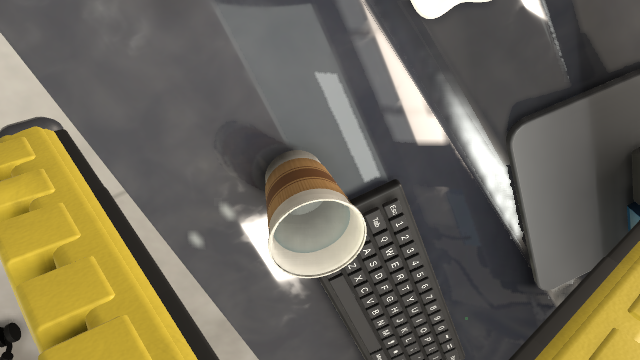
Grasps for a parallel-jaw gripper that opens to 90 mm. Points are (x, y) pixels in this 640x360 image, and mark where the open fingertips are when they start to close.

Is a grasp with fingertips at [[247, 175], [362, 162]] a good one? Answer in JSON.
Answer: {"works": false, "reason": "slips"}

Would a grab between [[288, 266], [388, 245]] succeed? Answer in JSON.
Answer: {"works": false, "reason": "slips"}

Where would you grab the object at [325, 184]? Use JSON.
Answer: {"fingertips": [[251, 219], [354, 180]]}

